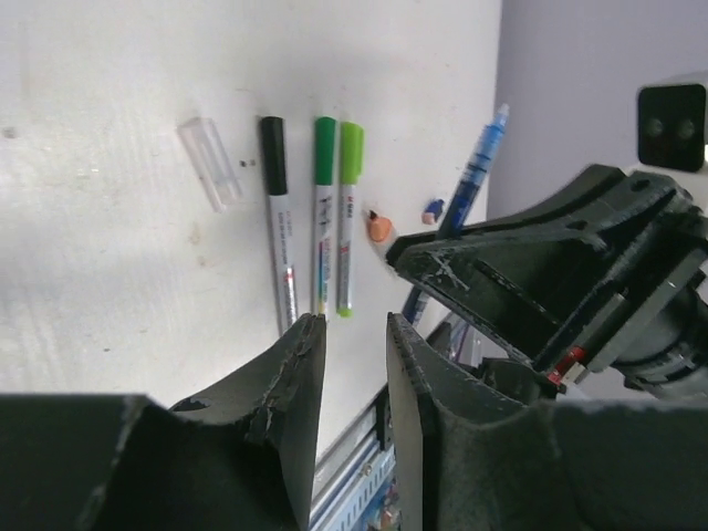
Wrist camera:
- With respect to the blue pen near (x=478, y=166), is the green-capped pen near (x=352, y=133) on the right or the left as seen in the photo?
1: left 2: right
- 1
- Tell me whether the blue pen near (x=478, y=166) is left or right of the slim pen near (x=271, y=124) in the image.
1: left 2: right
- 2
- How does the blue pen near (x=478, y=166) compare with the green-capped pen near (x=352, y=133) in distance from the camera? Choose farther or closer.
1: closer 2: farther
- 1
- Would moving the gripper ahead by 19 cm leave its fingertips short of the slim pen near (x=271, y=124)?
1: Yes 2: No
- 2
